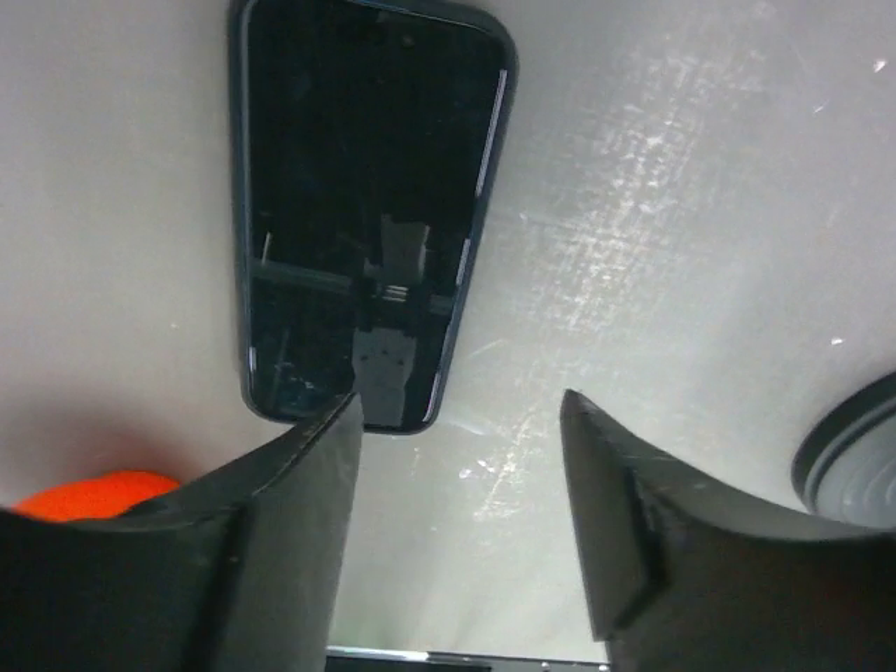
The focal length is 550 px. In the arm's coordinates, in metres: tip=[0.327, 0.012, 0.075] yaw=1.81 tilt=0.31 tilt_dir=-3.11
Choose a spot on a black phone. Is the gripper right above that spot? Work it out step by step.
Black phone: at (371, 105)
Spot straight below the gripper: (450, 313)
Offset right in the picture ≈ -0.021 m
Offset up in the picture ≈ 0.070 m
Picture right, in the arm's axes = (cos(yaw), sin(yaw)) = (cos(1.81), sin(1.81)) = (-0.237, 0.972)
Picture up, in the arm's axes = (-sin(yaw), cos(yaw)) = (-0.972, -0.237)
Move = offset right · picture right + offset up · picture up = -0.021 · (-0.237, 0.972) + 0.070 · (-0.972, -0.237) = (-0.063, -0.037) m
Target = tip + move = (0.327, 0.012) + (-0.063, -0.037) = (0.264, -0.025) m
Length of the move = √((-0.063)² + (-0.037)²) = 0.073 m
Lined up (within 0.02 m)? 0.073 ≥ 0.02, so no
